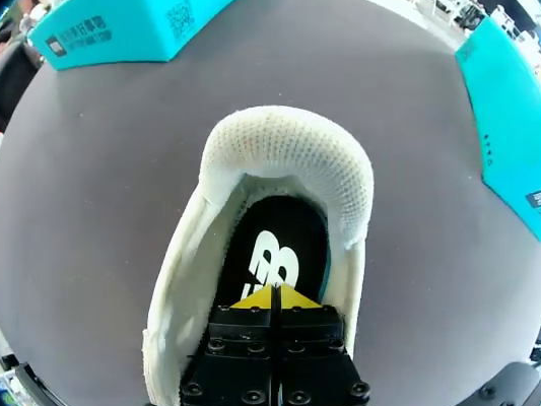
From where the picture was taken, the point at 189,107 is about 173 mm away.
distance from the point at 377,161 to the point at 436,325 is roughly 180 mm
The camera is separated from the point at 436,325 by 141 mm.
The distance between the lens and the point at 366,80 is 186 mm.
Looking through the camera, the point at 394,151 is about 171 mm away.
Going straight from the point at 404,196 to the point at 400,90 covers 129 mm.
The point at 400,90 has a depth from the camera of 187 mm.
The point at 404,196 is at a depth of 164 mm.
